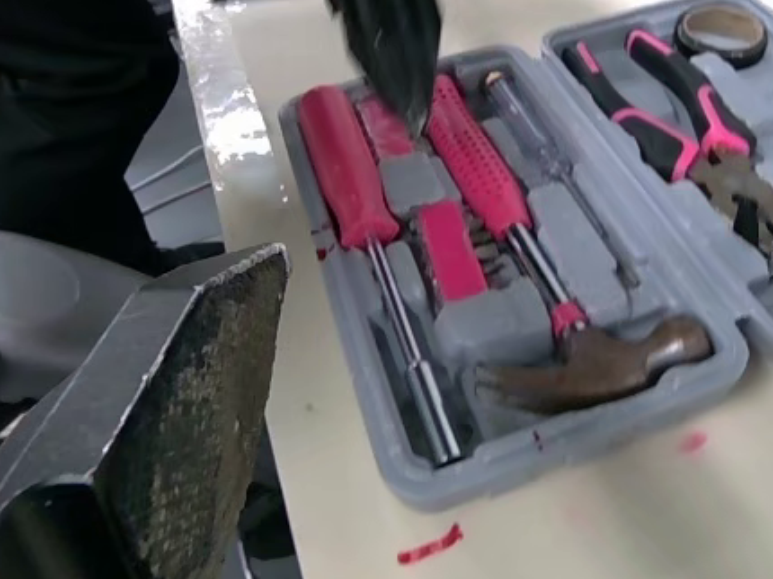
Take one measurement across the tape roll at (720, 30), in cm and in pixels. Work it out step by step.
Physical size ≈ 4.3 cm
Edges: (678, 18), (766, 44)
Size in the image = sqrt((766 - 678)^2 + (44 - 18)^2) = 92 px
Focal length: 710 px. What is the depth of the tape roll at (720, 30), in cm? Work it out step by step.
Distance from the camera = focal length * physical size / size in the image = 710 * 4.3 / 92 = 33.2 cm
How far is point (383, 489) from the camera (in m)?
0.216
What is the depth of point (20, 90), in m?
0.804
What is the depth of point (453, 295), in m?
0.243
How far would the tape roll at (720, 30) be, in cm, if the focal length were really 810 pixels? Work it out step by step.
Distance from the camera = focal length * physical size / size in the image = 810 * 4.3 / 92 = 37.9 cm
